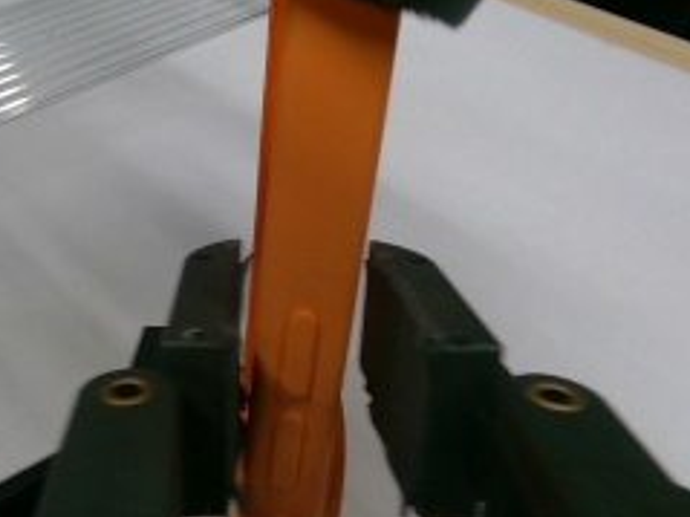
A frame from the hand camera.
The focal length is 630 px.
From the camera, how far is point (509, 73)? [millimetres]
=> 344 mm
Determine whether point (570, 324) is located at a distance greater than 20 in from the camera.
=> No
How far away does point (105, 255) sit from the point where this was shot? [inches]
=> 8.3 in
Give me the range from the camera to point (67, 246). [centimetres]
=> 21.0 cm
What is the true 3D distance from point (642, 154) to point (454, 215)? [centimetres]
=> 10.7 cm
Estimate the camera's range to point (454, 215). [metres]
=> 0.255 m
